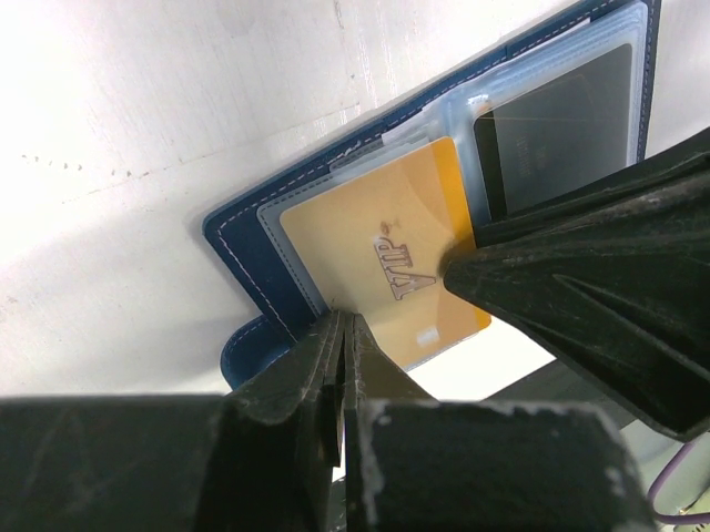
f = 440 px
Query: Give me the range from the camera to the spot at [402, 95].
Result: 4.9 in
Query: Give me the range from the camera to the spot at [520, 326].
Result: 5.4 in
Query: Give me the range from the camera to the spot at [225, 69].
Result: 4.0 in
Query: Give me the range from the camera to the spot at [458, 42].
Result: 4.8 in
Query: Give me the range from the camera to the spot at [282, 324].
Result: 5.7 in
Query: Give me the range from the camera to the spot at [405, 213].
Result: 5.3 in
